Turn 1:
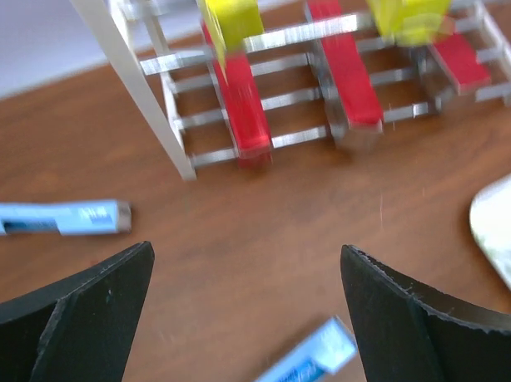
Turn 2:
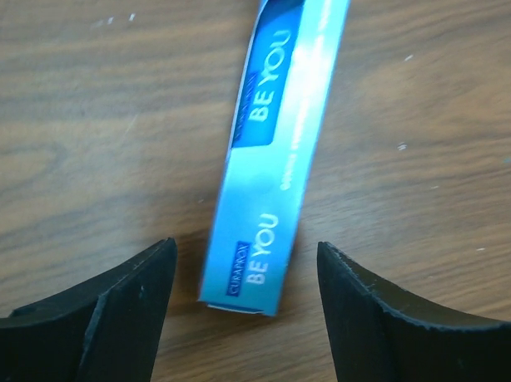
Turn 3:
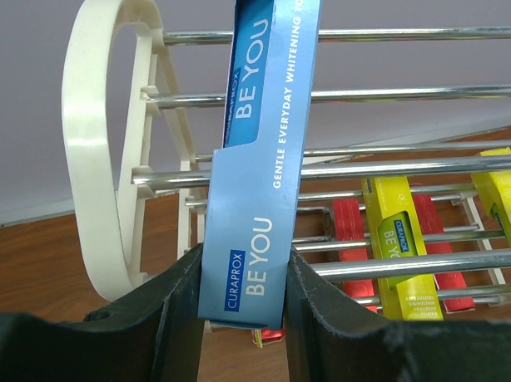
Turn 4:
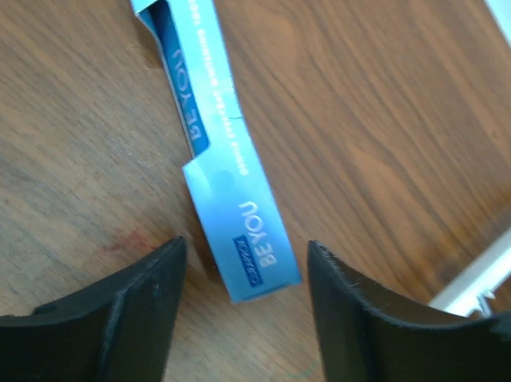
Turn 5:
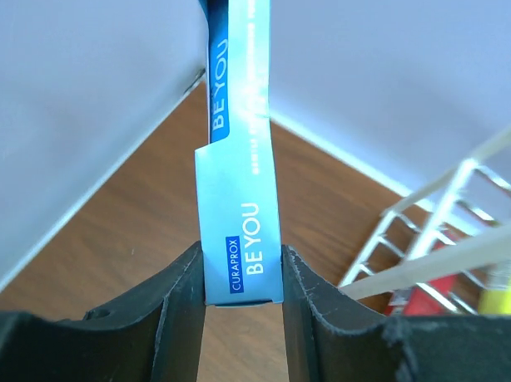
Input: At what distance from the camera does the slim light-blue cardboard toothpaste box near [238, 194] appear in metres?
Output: Approximately 0.134 m
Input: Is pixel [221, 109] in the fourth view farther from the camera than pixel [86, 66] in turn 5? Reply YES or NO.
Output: NO
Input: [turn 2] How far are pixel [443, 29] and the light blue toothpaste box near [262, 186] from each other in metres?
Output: Approximately 0.137 m
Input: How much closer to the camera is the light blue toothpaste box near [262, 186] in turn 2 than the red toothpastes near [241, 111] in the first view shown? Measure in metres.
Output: 0.227 m
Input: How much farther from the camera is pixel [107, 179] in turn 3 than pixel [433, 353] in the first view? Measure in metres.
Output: 0.058 m
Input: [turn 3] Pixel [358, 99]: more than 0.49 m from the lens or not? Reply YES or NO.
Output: NO
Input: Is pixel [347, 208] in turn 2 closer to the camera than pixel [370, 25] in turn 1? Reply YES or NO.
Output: YES
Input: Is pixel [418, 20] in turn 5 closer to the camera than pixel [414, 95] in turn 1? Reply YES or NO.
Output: YES
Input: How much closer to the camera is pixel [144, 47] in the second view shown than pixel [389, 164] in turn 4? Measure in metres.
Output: 0.051 m
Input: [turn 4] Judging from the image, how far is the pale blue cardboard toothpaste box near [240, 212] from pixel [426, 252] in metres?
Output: Approximately 0.144 m
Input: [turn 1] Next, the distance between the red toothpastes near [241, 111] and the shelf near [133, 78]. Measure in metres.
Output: Approximately 0.136 m
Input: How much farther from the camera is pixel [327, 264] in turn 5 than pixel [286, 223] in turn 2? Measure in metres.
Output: 0.357 m
